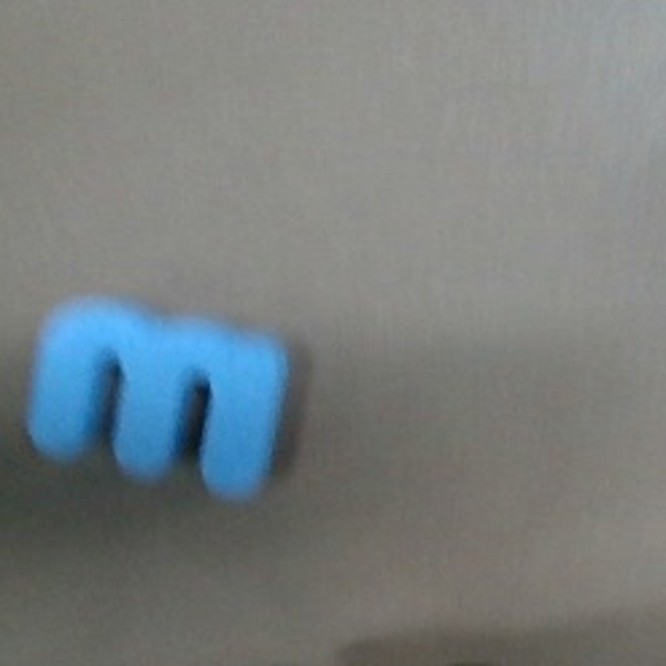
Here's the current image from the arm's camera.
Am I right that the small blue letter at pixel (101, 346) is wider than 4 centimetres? no
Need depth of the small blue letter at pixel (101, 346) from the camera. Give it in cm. about 16.0 centimetres
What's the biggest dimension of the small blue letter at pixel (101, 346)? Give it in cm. about 3.9 centimetres
